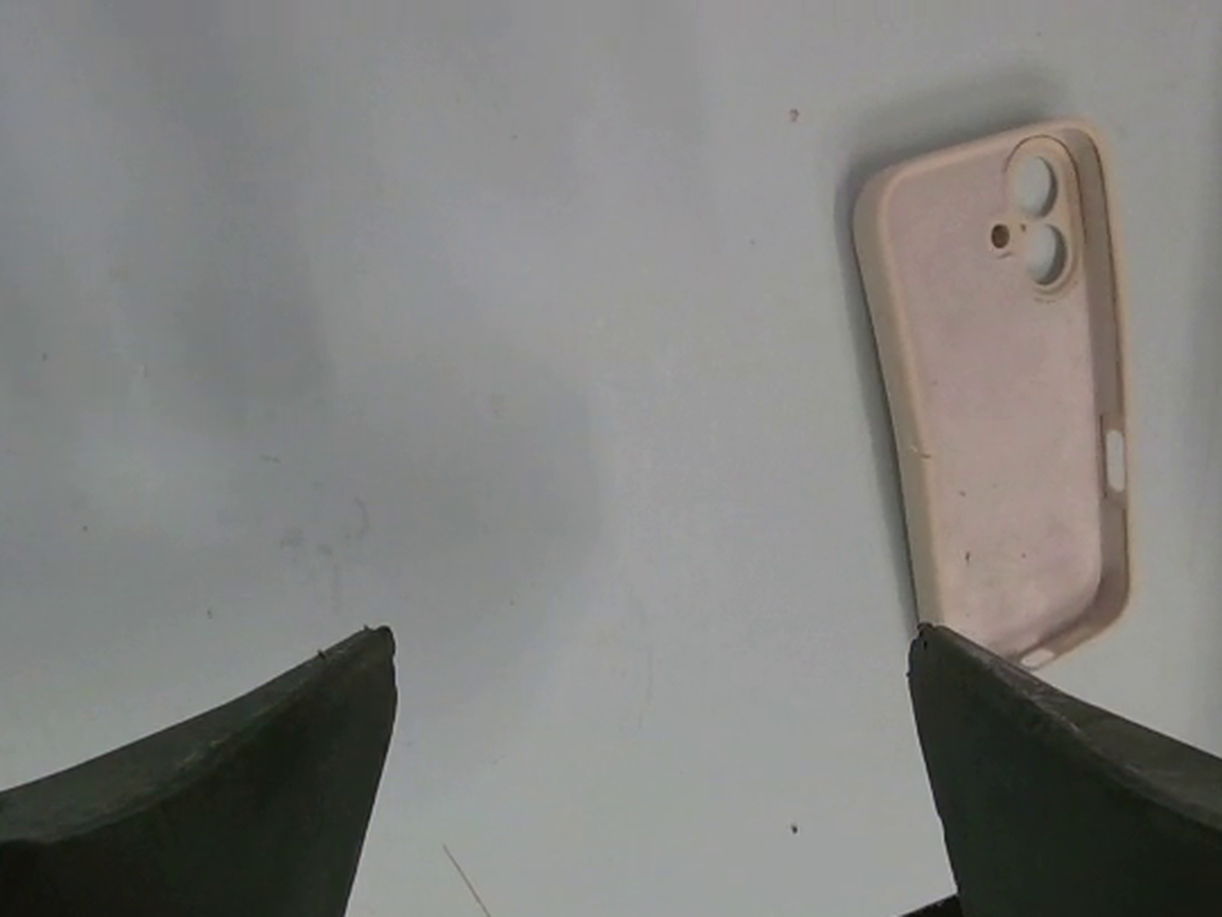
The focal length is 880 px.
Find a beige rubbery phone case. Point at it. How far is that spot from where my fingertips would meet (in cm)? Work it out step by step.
Where the fingertips would meet: at (649, 642), depth: about 14.9 cm
Beige rubbery phone case: at (999, 351), depth: about 24.1 cm
Ahead = object depth - fingertip depth = 24.1 - 14.9 = 9.2 cm
Right of the fingertips: about 9.5 cm
Down from the fingertips: about -6.9 cm
Straight-line distance = sqrt(ahead^2 + right^2 + down^2) = sqrt(9.2^2 + 9.5^2 + (-6.9)^2) = 14.9 cm
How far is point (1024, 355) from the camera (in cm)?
24.5
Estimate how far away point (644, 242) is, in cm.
19.6
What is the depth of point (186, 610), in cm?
17.5
